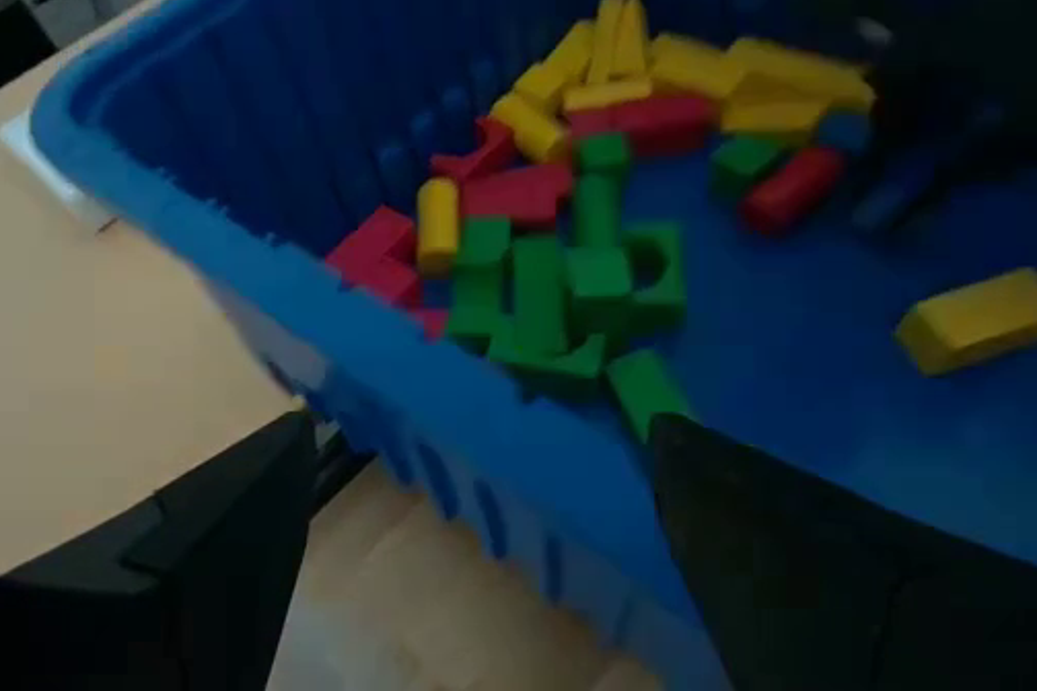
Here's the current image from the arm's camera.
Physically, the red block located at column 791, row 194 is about 69 millimeters in length.
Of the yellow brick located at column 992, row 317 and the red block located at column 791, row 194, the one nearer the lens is the yellow brick.
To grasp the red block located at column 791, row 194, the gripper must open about 32 millimeters.
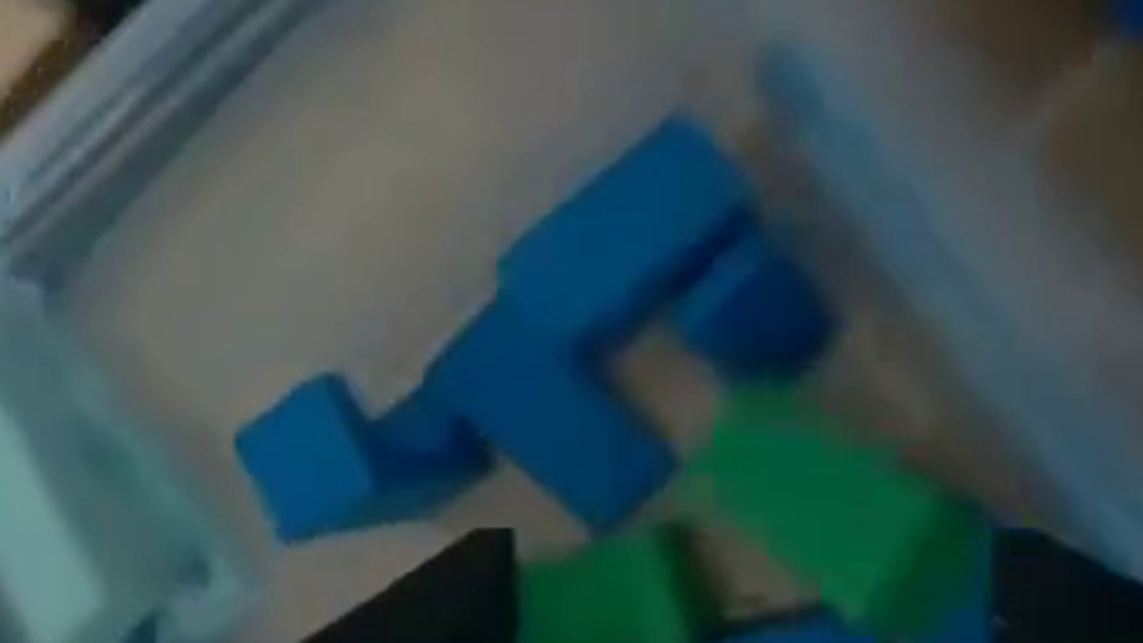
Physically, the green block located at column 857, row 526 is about 67 millimeters in length.
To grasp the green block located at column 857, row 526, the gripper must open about 32 millimeters.
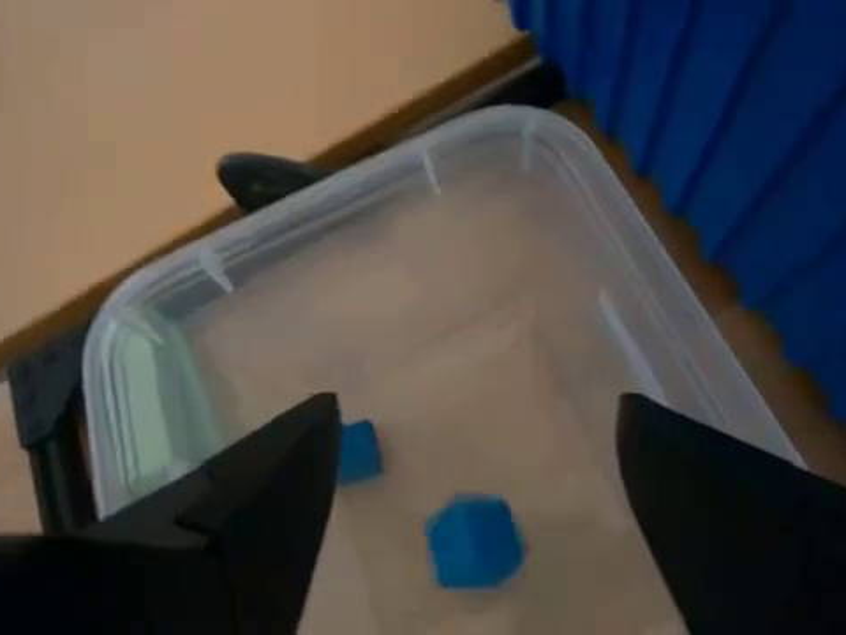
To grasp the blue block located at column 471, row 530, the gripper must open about 43 millimeters.
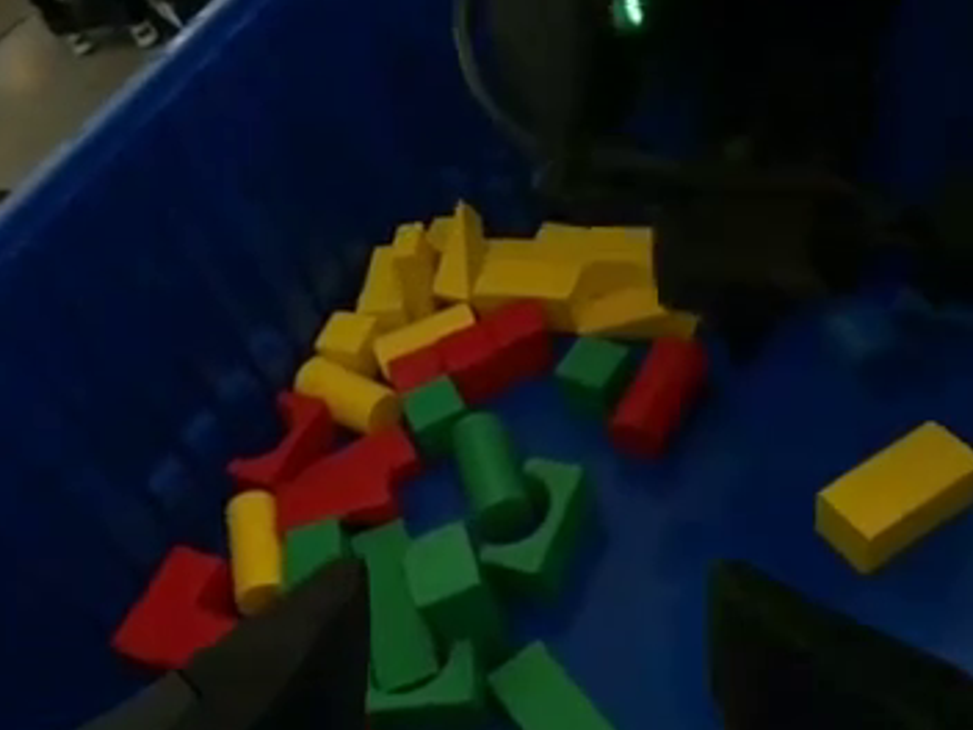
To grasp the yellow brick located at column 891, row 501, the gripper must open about 38 millimeters.
